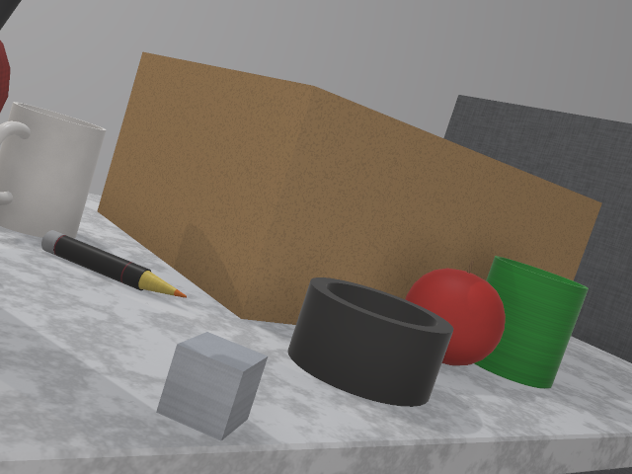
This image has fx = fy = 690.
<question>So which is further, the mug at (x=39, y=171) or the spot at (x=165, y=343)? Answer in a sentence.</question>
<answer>The mug at (x=39, y=171) is further.</answer>
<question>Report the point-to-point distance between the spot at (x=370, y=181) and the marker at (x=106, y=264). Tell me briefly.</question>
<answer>Around 20.2 cm, point to point.</answer>
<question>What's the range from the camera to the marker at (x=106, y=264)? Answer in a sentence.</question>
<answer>I'd estimate 47.7 cm.</answer>
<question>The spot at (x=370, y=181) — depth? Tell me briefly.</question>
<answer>Somewhere near 52.3 cm.</answer>
